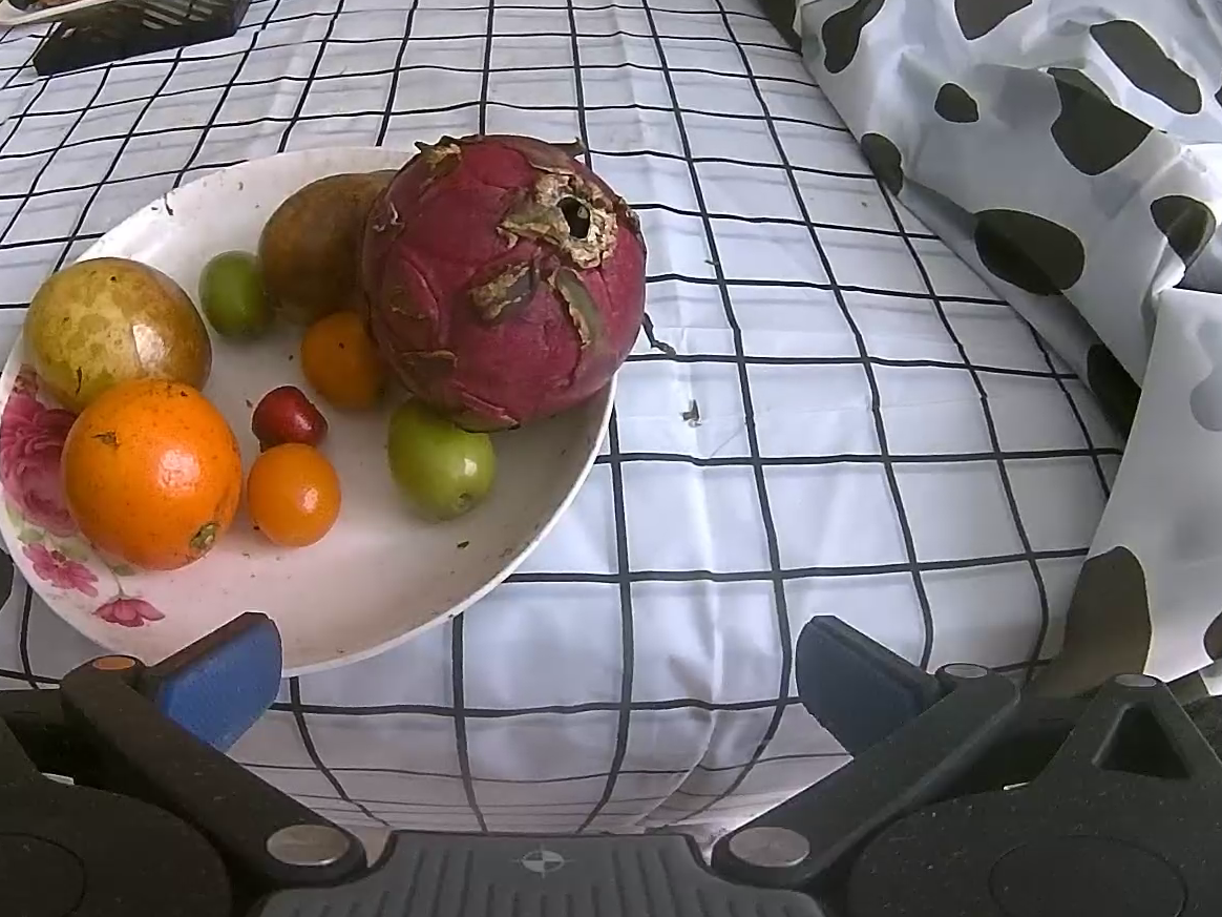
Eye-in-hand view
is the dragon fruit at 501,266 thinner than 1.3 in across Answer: no
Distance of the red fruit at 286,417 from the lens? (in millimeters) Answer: 220
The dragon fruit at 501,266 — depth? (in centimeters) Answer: 16.8
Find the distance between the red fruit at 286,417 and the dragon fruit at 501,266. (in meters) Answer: 0.089
